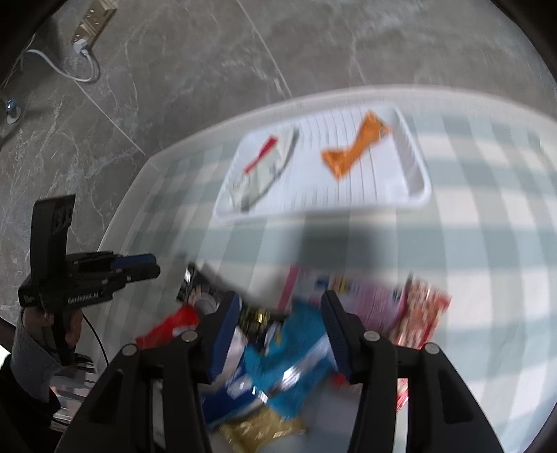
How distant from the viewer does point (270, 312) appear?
0.615 feet

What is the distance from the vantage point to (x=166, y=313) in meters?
0.244

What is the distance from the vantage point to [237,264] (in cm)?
23.6

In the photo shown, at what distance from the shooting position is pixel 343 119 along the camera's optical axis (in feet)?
0.889

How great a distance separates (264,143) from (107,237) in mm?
444

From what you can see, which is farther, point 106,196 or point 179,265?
point 106,196

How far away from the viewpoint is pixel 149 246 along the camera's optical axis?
349 millimetres

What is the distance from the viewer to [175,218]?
355 millimetres

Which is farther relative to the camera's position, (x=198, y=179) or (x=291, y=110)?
(x=198, y=179)

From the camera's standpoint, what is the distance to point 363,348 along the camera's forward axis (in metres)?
0.070

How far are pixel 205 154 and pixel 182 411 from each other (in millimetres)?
473

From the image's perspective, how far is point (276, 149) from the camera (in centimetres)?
27.8

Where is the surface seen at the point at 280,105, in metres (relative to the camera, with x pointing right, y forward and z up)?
(-0.001, 0.306, 0.229)

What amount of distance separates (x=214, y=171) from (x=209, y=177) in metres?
0.015

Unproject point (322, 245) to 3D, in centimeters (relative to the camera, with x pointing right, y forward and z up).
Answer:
(4.0, 20.4, -0.4)

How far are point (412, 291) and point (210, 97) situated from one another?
426mm

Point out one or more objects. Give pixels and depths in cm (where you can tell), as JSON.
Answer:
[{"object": "red-and-white packet", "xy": [266, 163], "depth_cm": 26.7}, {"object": "white ribbed tray", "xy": [414, 174], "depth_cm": 18.6}, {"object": "orange packet", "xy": [351, 148], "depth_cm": 23.0}, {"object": "checked worktop", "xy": [487, 226]}]

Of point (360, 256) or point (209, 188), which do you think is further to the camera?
point (209, 188)
